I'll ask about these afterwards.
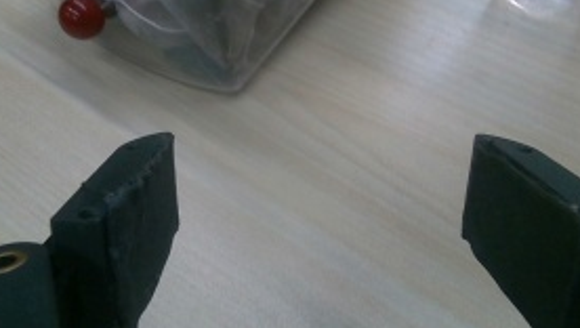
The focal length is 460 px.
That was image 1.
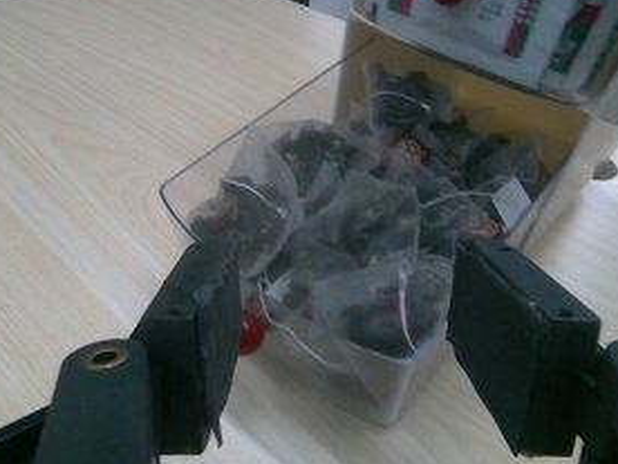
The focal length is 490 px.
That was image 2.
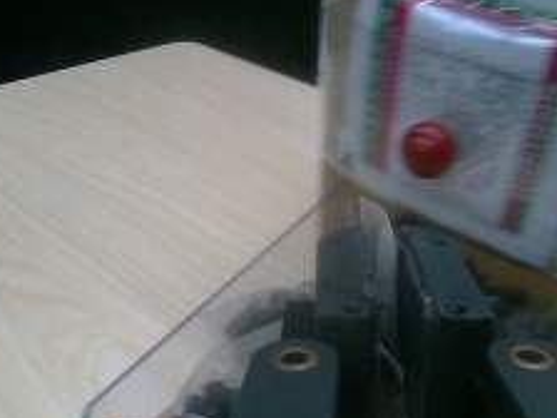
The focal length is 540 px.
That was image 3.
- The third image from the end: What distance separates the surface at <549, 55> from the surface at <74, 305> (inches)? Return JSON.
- {"estimate_in": 9.7}
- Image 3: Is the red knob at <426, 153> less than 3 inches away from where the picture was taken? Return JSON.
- {"estimate": false}
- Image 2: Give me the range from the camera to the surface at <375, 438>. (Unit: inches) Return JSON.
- {"estimate_in": 7.5}
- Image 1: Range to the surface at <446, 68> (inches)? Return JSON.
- {"estimate_in": 8.7}
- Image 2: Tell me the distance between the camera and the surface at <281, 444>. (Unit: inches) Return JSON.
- {"estimate_in": 7.3}
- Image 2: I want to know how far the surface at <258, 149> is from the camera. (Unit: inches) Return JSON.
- {"estimate_in": 8.9}
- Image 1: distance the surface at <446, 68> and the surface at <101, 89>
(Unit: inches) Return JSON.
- {"estimate_in": 6.4}
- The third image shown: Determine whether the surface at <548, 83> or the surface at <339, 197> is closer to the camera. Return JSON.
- {"estimate": "surface at <548, 83>"}
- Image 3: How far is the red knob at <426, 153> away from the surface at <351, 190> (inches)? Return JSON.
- {"estimate_in": 3.1}
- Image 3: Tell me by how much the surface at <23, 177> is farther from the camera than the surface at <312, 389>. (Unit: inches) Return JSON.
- {"estimate_in": 13.7}
